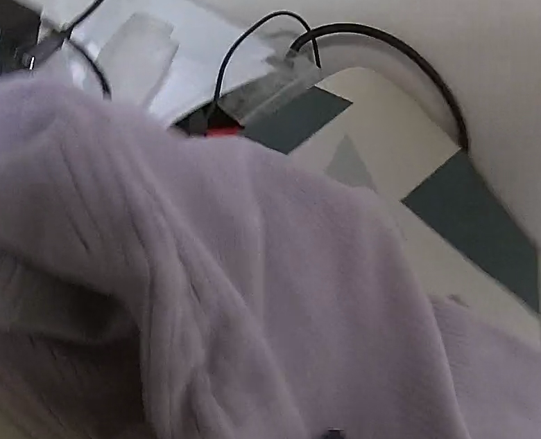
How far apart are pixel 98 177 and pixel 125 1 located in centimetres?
24.3

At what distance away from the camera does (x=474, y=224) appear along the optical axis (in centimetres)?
28.8

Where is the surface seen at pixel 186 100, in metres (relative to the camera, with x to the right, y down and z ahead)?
(-0.045, -0.066, 0.275)

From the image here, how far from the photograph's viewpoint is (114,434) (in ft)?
0.379

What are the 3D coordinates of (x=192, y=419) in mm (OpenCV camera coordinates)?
(-16, 40, 99)

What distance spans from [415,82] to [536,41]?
0.086m

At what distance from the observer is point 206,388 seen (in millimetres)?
103

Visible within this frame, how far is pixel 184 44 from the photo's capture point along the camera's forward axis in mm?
301

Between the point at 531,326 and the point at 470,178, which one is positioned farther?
the point at 470,178

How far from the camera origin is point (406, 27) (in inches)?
12.46

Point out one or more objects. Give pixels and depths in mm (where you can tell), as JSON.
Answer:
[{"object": "patterned bench", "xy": [476, 208], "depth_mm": 298}, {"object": "lilac ribbed sweater", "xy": [198, 278]}]

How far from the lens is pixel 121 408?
0.382 ft

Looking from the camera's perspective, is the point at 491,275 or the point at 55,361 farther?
the point at 491,275

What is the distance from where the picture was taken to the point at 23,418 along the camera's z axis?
0.379 ft

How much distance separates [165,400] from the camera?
0.098 meters

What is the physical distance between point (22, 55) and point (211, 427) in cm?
20.6

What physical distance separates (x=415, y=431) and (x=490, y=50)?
0.249 metres

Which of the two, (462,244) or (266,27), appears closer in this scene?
(462,244)
